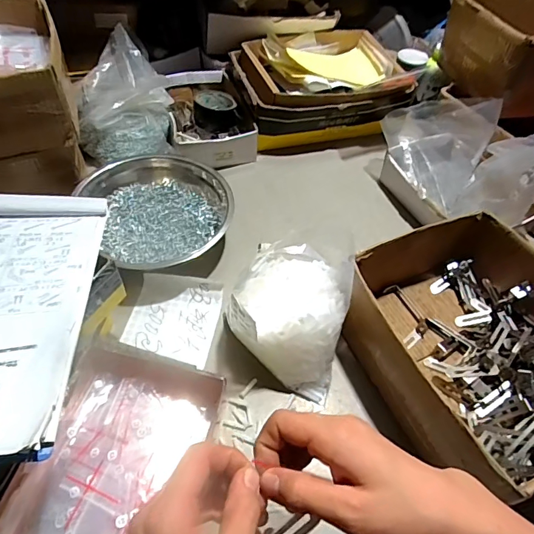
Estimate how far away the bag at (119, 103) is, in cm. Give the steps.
Edge pixels: (119, 22), (119, 160)
Real size ≈ 25.9 cm
Size in the image = 160 - 22 = 138 px
Focal length ≈ 430 px
Depth = focal length × real size / size in the image = 430 × 25.9 / 138 = 80.7 cm
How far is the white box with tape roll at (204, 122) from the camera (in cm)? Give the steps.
Edge pixels: (214, 71), (214, 169)
Real size ≈ 20.4 cm
Size in the image = 169 - 71 = 98 px
Depth = focal length × real size / size in the image = 430 × 20.4 / 98 = 89.5 cm
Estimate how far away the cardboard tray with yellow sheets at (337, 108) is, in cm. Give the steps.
Edge pixels: (247, 101), (416, 74)
Real size ≈ 36.5 cm
Size in the image = √((416 - 247)² + (101 - 74)²) = 171 px
Depth = focal length × real size / size in the image = 430 × 36.5 / 171 = 91.8 cm
